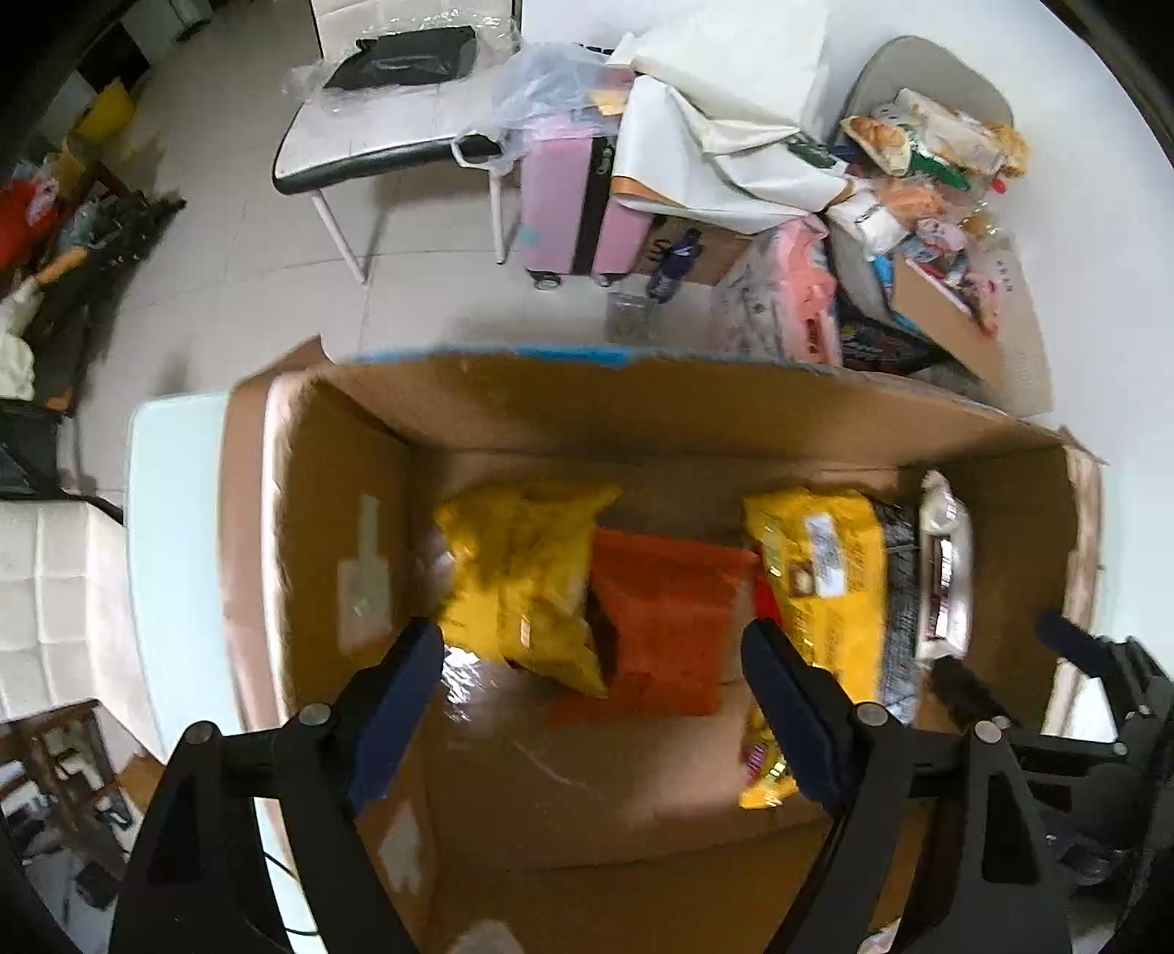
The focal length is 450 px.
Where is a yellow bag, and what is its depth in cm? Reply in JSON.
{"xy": [519, 541], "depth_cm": 16.4}
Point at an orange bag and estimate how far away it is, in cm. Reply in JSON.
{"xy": [666, 594], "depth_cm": 17.2}
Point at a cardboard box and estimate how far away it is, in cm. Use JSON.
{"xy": [613, 836], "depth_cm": 19.8}
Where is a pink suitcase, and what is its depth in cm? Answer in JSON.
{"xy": [577, 230], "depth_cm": 69.7}
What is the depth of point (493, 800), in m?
0.190
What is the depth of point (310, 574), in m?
0.109
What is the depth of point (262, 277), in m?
0.844
